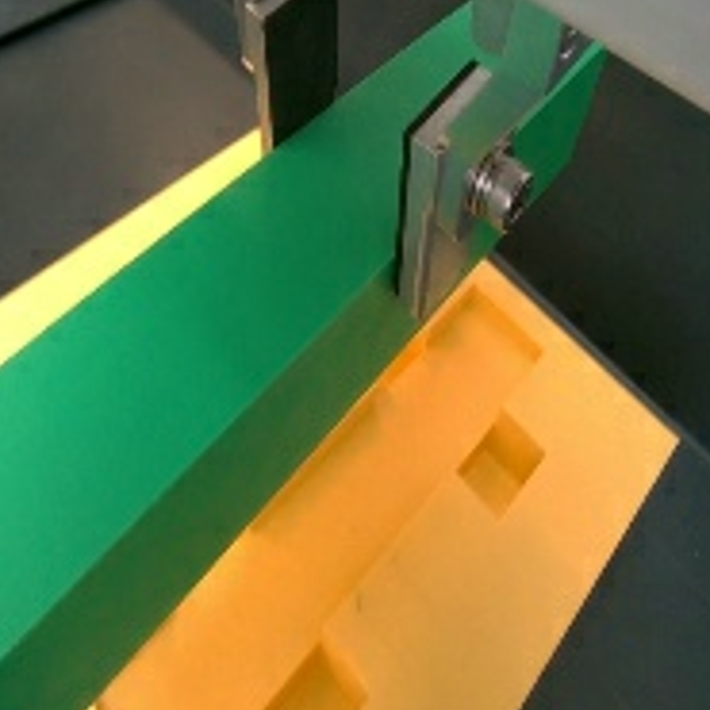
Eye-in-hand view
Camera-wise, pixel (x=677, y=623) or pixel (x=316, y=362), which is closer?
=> Pixel (x=316, y=362)
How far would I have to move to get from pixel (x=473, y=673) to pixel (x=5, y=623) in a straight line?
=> 155 millimeters
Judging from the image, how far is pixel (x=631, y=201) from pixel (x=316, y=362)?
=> 243 millimeters
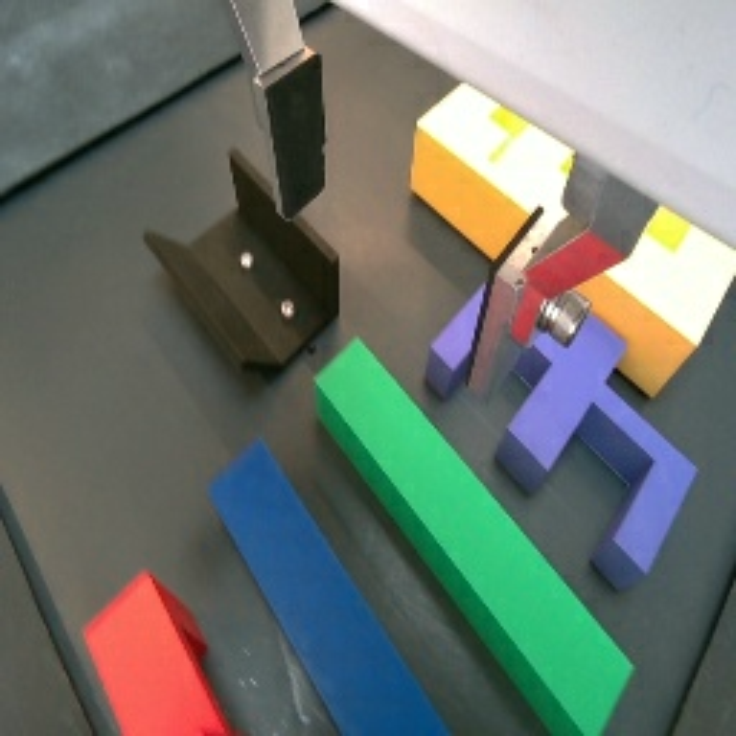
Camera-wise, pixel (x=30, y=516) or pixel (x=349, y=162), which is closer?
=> Pixel (x=30, y=516)
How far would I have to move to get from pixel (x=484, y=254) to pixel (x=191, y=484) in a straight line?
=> 262 millimeters
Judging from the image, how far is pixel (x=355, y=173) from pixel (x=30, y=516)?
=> 316 millimeters
